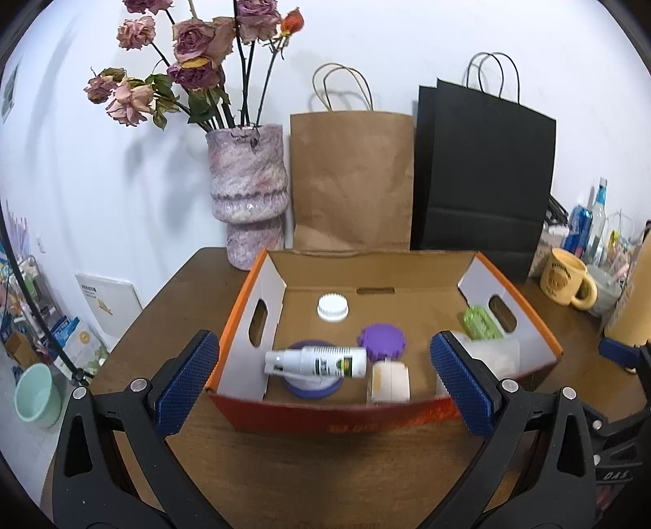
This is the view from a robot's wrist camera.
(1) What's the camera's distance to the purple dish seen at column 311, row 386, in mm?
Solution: 212
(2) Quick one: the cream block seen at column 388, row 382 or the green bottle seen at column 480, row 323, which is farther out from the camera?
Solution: green bottle
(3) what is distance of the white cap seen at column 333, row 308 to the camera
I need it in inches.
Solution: 12.3
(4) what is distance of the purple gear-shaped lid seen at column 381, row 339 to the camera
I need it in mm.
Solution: 260
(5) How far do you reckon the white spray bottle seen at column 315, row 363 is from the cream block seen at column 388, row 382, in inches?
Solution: 2.6
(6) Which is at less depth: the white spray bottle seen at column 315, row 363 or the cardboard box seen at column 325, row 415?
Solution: cardboard box
